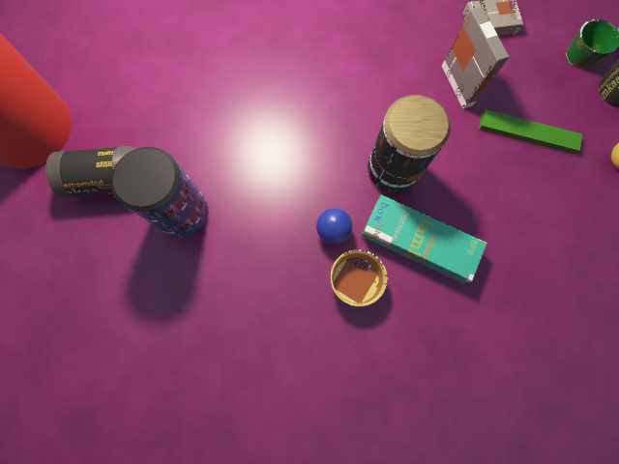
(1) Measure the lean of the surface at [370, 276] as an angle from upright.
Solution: 90 degrees
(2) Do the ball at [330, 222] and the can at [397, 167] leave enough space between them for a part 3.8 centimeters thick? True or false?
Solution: True
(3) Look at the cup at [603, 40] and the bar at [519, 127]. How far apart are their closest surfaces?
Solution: 10.1 centimeters
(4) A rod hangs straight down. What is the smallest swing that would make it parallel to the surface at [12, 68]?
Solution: 3 degrees
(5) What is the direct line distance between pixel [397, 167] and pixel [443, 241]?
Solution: 10.6 centimeters
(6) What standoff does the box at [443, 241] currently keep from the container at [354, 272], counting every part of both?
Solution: 2.1 centimeters
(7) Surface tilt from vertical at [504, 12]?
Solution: 90 degrees
